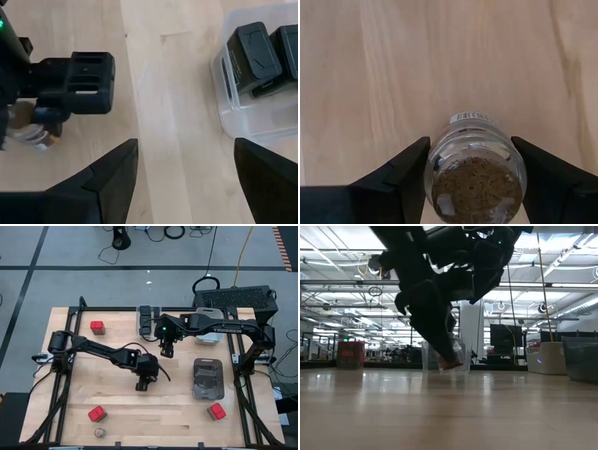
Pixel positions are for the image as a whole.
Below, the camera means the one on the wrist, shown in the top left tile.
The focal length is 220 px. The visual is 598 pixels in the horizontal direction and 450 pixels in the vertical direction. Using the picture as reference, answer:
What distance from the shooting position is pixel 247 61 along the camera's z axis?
8.00 inches

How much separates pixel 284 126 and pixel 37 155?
316 millimetres

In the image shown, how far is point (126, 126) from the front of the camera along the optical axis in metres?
0.279

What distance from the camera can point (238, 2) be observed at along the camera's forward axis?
0.304 m

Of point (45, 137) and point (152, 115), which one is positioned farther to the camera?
point (152, 115)

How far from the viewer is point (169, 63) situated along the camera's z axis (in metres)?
0.291

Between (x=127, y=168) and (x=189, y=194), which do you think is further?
(x=189, y=194)

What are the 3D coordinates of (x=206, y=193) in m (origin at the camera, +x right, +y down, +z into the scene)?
(0.071, 0.101, 0.265)

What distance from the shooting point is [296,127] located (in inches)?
10.89

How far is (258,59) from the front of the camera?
20.1 cm

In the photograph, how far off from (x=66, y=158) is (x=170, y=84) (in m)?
0.158

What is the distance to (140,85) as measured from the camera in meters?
0.287

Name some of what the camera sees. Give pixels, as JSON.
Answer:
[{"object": "clear bin", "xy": [231, 116]}]

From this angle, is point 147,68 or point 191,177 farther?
point 147,68

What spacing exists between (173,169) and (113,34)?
0.194 m

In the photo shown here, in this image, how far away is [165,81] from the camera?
0.943ft

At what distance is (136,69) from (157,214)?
182mm

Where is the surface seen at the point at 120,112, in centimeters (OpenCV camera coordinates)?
(-3.6, 0.1, 28.2)
